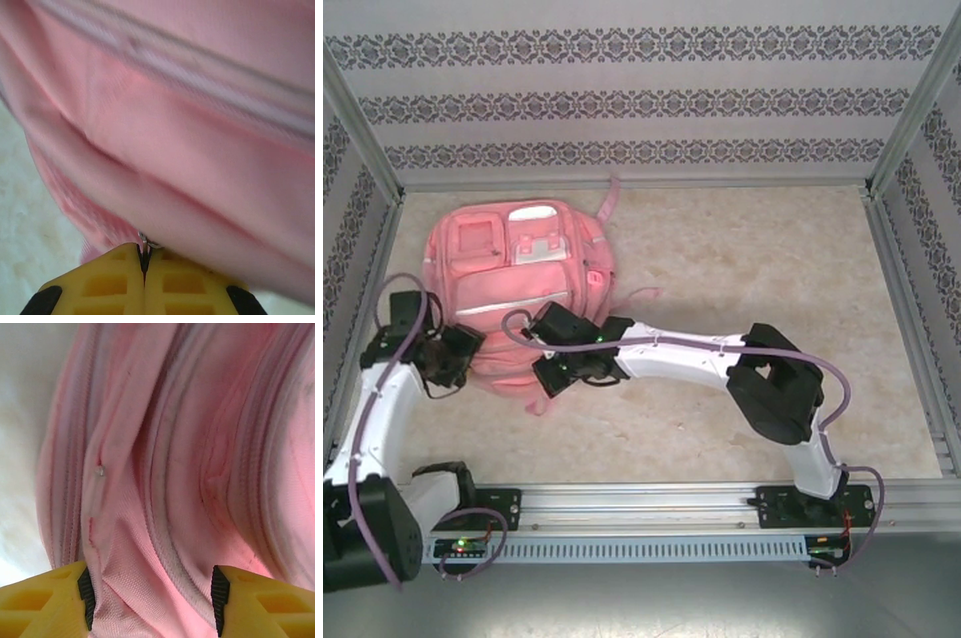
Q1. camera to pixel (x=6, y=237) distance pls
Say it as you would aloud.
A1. Nineteen centimetres

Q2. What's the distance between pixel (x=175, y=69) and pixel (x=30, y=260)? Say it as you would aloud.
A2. Seventeen centimetres

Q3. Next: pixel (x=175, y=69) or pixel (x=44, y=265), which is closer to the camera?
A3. Pixel (x=175, y=69)

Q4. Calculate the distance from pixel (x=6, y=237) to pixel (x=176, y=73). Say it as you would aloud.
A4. Seventeen centimetres

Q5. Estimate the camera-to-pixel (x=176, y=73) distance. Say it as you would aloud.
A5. Fourteen centimetres

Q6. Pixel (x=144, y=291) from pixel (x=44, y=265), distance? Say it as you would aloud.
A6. Fifteen centimetres

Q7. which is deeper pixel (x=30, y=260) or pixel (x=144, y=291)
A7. Pixel (x=30, y=260)

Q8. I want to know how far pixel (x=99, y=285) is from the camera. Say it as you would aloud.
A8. Seven centimetres

